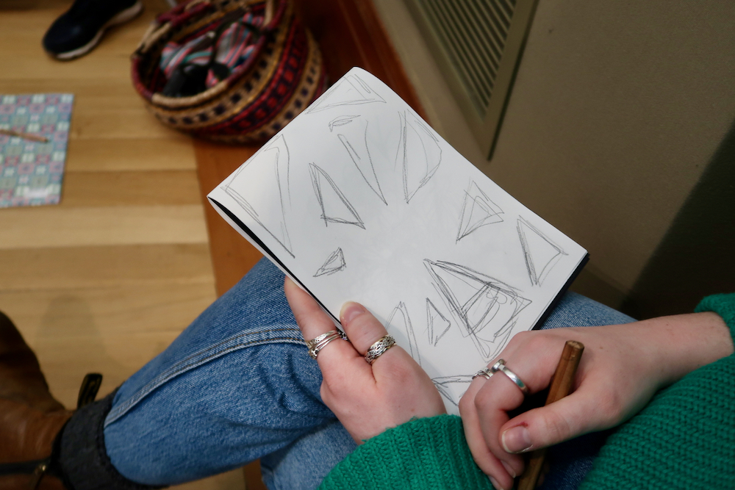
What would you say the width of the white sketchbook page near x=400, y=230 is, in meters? Approximately 0.127 m.
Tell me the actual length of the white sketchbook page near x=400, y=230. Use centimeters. Approximately 20.0 cm.
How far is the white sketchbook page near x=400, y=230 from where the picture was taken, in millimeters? Approximately 366 mm.
